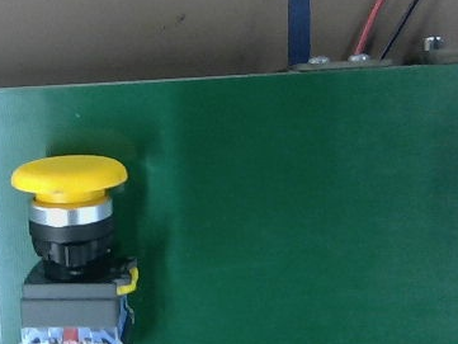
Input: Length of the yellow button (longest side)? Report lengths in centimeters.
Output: 4
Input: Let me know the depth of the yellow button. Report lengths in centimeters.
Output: 20
